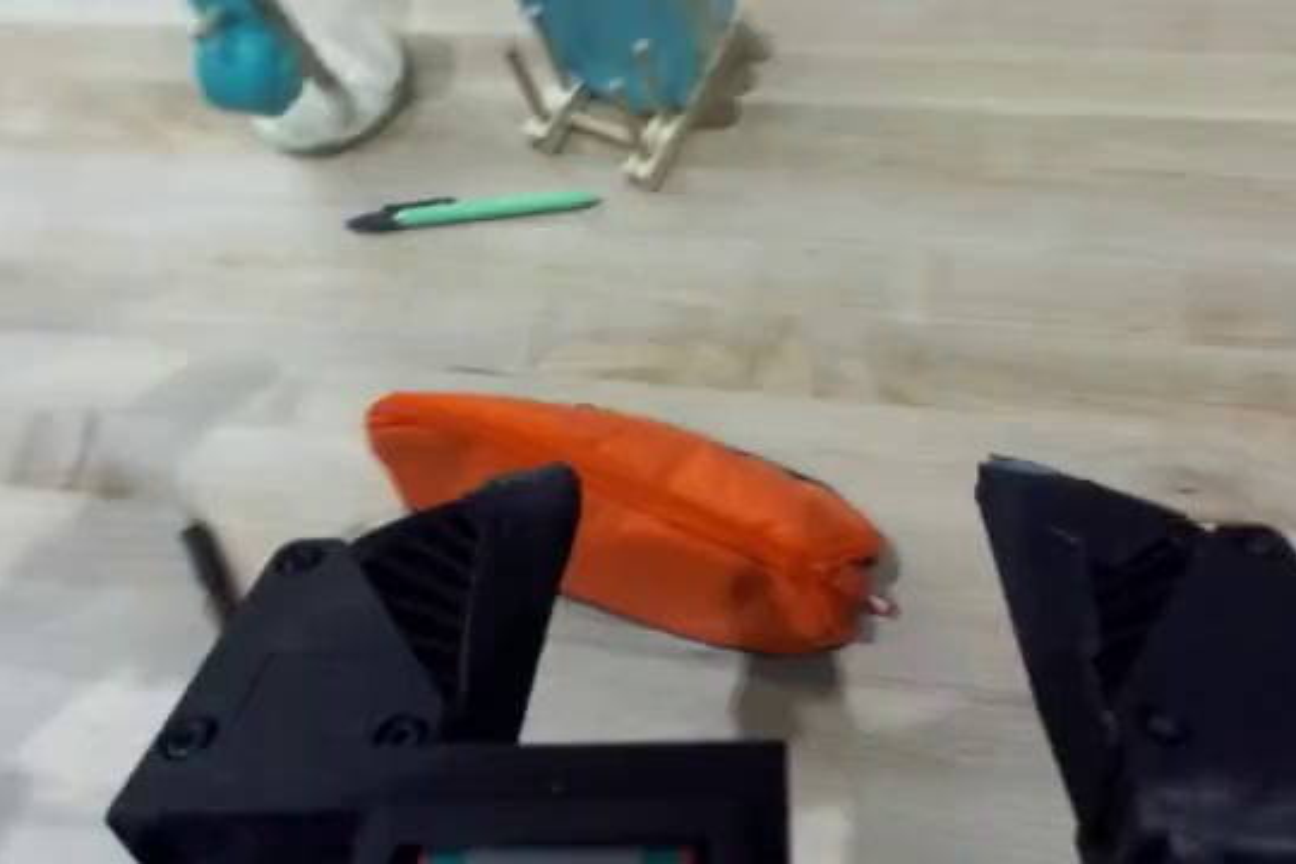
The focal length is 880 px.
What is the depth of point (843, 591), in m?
0.343
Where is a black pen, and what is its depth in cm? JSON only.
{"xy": [210, 565], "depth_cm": 44.1}
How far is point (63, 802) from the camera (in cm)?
41.4
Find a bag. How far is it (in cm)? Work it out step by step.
Pixel: (618, 519)
Endpoints: (366, 427), (872, 595)
Apparent size = √((872 − 366)² + (595 − 427)²) = 533 px
Physical size ≈ 22.2 cm
Distance from the camera = focal length × physical size ÷ apparent size = 880 × 22.2 ÷ 533 = 36.7 cm
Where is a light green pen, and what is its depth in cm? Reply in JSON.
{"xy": [476, 214], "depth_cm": 49.9}
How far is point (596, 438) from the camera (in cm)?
35.1
